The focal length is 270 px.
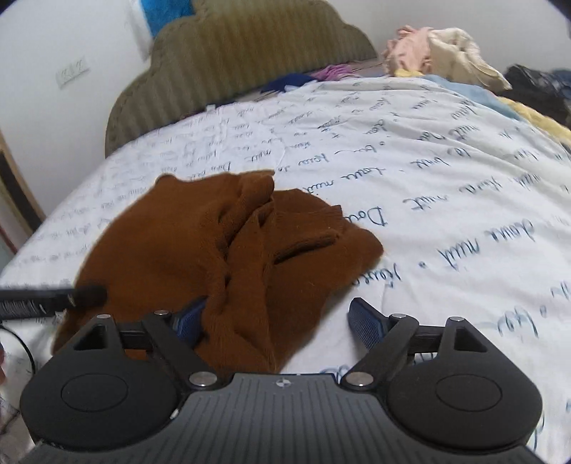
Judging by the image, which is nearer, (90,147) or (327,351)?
(327,351)

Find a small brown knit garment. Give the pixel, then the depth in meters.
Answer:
(228,250), 0.164 meters

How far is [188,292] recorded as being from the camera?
141mm

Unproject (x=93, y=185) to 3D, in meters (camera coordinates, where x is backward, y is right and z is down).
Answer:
(-0.530, -0.470, -0.135)

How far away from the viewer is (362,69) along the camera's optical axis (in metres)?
1.24

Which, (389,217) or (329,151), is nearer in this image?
(389,217)

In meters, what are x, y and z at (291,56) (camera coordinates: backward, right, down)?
(-1.379, 0.054, -1.142)

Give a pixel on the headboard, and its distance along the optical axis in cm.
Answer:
[232,64], 121.0 cm

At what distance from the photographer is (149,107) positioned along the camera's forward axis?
1.07 m

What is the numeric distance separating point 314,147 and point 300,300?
0.886ft

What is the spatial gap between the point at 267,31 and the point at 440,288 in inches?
65.46

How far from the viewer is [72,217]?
421 millimetres

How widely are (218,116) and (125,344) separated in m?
0.65

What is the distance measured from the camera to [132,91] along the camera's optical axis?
3.232 feet

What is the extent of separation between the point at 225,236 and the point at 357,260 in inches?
3.38

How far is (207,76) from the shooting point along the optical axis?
45.89 inches

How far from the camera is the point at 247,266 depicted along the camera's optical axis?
0.14m

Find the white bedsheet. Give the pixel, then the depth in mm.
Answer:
(446,186), 214 mm

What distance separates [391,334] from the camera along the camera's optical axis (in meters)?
0.08

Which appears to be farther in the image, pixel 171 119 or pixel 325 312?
pixel 171 119
